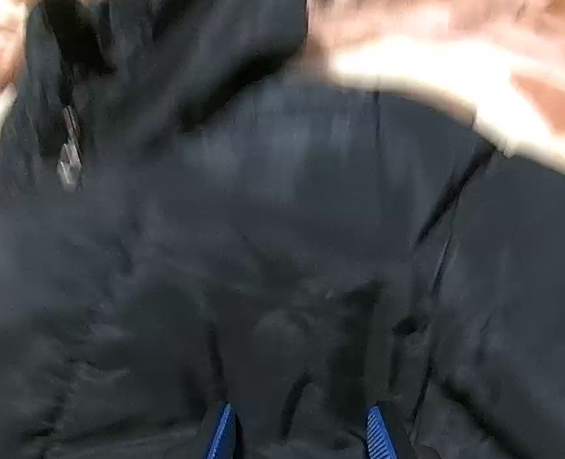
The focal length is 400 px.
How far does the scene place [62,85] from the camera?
0.854 feet

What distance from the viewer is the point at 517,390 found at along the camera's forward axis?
3.69 inches

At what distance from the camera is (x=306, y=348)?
0.117 metres

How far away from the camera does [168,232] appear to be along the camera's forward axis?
0.161 meters

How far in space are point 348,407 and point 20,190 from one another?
0.231 m

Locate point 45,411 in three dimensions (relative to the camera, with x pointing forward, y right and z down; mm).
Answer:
(119, -90, 62)

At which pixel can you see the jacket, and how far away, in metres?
(107, 281), 0.155 metres

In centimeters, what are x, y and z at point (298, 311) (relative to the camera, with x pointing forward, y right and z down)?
(12.7, 0.5, 2.6)

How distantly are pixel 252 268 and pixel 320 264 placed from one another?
0.024 meters

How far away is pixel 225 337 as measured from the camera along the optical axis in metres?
0.126

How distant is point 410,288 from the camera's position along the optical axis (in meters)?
0.126

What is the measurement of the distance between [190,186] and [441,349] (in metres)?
0.118

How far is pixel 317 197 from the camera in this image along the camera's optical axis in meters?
0.155

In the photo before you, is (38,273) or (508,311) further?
(38,273)

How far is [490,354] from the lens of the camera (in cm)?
10.3

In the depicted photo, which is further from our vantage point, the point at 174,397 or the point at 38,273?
the point at 38,273

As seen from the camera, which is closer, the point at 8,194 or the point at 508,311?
the point at 508,311

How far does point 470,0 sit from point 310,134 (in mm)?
375
